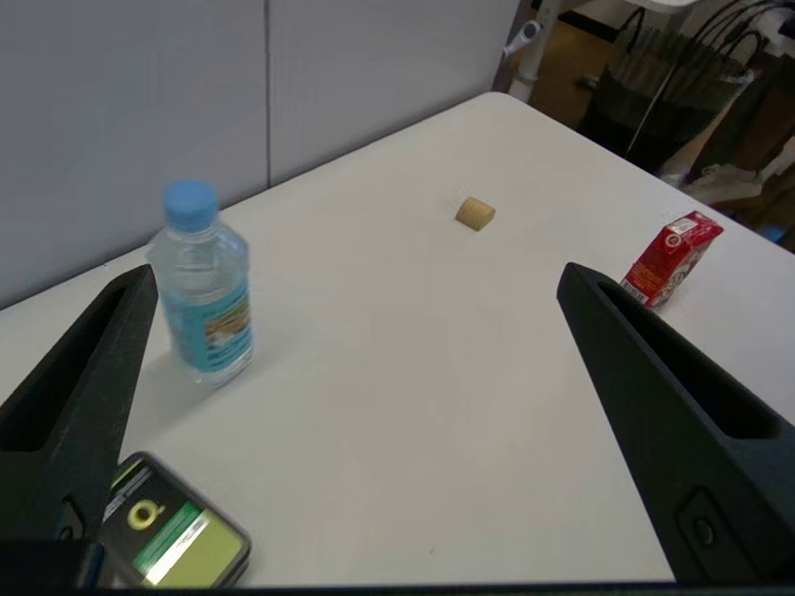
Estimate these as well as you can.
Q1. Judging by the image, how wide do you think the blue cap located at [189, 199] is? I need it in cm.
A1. Roughly 3.1 cm.

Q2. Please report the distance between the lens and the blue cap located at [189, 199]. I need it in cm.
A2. About 31.3 cm.

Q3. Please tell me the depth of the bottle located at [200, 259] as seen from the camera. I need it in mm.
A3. About 333 mm from the camera.

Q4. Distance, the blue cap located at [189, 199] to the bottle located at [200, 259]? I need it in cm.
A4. 3.9 cm or so.

